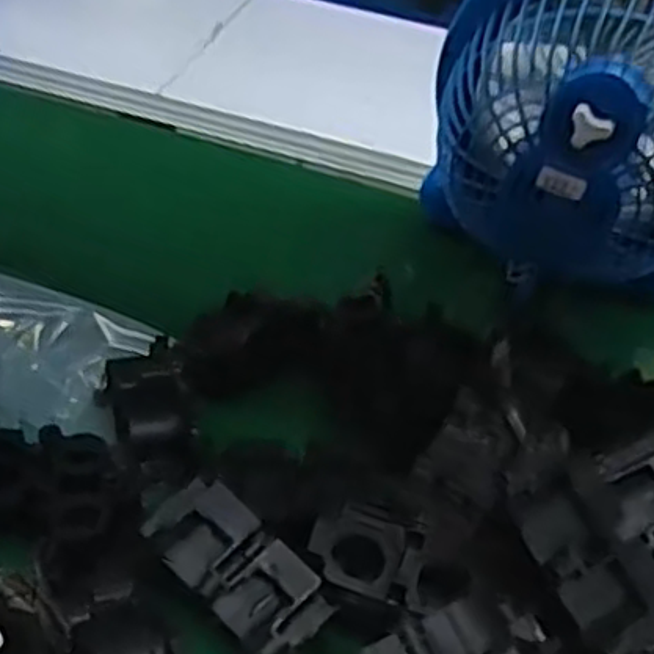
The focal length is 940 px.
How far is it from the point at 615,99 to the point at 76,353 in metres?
0.365

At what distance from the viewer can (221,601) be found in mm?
459

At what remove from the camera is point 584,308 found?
0.810 meters

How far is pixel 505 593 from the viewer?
470mm

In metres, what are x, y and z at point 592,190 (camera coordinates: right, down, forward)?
(0.161, -0.080, 0.641)

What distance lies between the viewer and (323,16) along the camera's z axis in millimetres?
1067

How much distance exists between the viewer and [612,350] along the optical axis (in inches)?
32.33

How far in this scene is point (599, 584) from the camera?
0.448 m

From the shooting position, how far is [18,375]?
607 mm

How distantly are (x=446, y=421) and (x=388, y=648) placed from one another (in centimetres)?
14.2

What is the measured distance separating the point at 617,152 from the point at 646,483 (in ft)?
0.745

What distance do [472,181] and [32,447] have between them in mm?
367

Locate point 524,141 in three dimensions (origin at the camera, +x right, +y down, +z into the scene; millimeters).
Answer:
(121, -113, 654)

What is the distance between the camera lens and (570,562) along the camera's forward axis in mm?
446

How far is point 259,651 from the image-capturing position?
1.465ft

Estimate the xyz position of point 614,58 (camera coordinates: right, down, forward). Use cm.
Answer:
(16.8, -15.6, 63.5)

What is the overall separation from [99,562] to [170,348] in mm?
160
